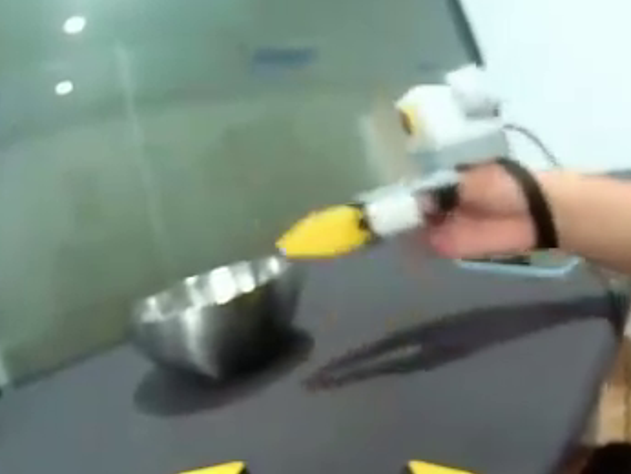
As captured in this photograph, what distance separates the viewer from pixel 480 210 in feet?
0.914

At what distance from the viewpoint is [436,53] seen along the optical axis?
1.308 metres

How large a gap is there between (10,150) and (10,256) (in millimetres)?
205

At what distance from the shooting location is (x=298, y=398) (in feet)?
0.939

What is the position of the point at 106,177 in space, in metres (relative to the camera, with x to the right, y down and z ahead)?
(-0.414, -0.128, 0.686)

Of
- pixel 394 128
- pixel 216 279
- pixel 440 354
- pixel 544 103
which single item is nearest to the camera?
pixel 440 354

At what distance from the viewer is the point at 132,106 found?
2.357 feet

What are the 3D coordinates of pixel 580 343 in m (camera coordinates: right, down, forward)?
(0.197, 0.074, 0.230)

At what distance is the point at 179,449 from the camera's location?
0.804 feet

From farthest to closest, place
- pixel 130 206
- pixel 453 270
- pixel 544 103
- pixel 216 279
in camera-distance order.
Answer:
pixel 544 103 > pixel 130 206 > pixel 453 270 > pixel 216 279

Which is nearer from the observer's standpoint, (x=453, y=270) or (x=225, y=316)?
(x=225, y=316)

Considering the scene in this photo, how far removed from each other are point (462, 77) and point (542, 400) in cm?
22.9

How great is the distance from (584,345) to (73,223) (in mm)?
793

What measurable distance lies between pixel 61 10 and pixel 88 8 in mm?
66

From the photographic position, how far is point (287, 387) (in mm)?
311

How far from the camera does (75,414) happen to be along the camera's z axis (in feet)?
1.135

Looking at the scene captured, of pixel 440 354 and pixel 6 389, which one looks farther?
pixel 6 389

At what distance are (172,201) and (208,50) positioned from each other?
1.240 ft

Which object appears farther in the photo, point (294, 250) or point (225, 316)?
point (225, 316)

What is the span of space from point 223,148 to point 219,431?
683mm

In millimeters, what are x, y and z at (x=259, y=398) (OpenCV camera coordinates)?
(-48, 134, 302)

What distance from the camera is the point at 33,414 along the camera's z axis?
1.212 ft

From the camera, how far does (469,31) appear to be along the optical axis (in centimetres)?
146.3
